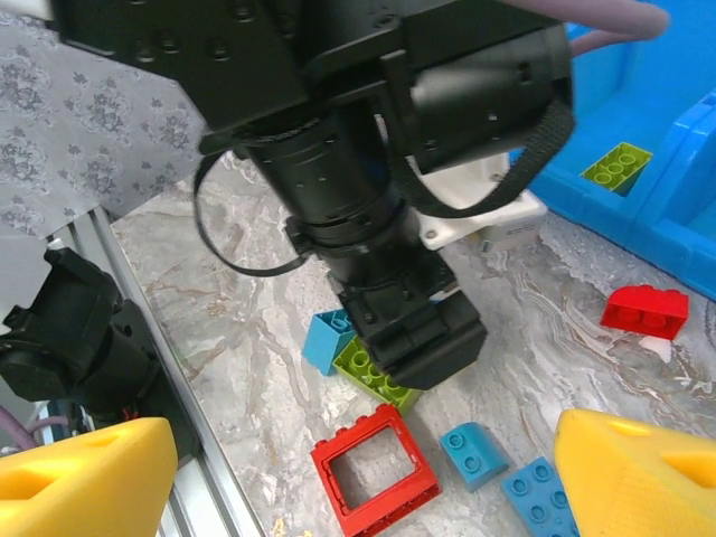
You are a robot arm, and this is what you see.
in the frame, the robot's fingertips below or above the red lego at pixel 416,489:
Above.
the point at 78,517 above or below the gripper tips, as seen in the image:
Below.
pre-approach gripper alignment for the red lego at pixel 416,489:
Right: 3.3 cm, down: 15.8 cm.
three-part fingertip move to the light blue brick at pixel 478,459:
Right: 7.1 cm, down: 14.5 cm, forward: 11.9 cm.
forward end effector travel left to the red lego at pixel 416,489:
10.9 cm.
